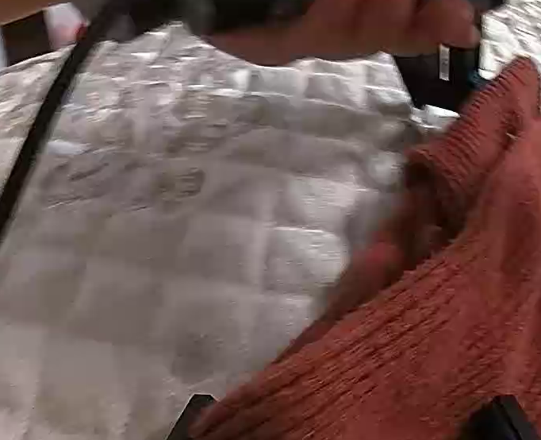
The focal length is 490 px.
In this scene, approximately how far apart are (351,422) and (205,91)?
0.604 ft

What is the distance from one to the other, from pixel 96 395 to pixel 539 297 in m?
0.133

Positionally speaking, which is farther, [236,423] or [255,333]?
[255,333]

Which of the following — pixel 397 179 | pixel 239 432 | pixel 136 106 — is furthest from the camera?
pixel 136 106

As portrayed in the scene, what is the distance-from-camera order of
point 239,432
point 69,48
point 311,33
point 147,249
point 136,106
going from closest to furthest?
point 239,432 → point 311,33 → point 147,249 → point 136,106 → point 69,48

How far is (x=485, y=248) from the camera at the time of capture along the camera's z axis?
131mm

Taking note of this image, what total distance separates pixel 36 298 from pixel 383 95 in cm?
18.9

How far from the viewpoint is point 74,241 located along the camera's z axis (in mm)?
167

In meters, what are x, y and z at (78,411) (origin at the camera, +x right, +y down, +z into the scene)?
(-0.056, 0.051, 0.123)

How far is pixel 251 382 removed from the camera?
0.095 meters

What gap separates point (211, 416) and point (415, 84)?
0.611ft

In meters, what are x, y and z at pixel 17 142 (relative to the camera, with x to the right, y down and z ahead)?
(-0.121, -0.039, 0.208)

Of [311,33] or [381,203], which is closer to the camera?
[311,33]

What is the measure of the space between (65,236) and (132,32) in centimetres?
8.4

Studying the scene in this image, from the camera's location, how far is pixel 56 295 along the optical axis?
15.1 cm

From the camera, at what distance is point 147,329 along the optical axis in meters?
0.143

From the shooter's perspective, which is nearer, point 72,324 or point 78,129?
point 72,324

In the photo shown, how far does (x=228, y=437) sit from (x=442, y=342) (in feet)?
0.187

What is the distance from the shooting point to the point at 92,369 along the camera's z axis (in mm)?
133

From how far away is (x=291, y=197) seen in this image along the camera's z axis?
0.186 meters

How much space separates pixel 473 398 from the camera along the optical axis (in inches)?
4.20

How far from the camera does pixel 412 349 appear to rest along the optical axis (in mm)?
109

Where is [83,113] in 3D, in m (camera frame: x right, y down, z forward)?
(-0.092, -0.053, 0.222)
